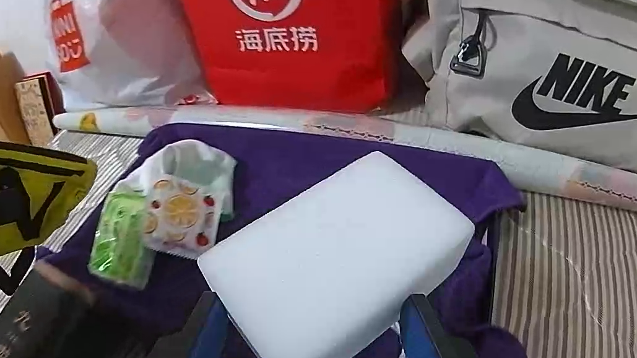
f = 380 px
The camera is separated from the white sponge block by 10.6 cm.
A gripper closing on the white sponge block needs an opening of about 5.0 cm.
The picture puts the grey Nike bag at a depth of 27.6 cm.
